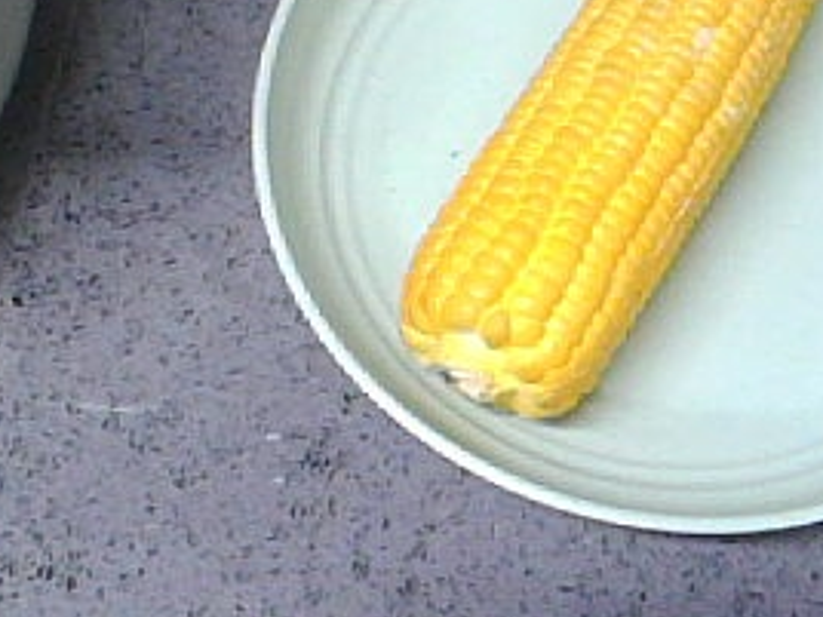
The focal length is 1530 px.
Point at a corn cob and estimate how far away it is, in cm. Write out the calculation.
Position in the image: (529, 280)
Endpoints: (572, 24), (744, 131)
Size in pixels = √((744 − 572)² + (131 − 24)²) = 203 px
Real size ≈ 4.4 cm
Distance from the camera = focal length × real size ÷ size in pixels = 1530 × 4.4 ÷ 203 = 33.2 cm
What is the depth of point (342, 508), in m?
0.338
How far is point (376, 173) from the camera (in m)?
0.364
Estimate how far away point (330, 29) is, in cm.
36.9
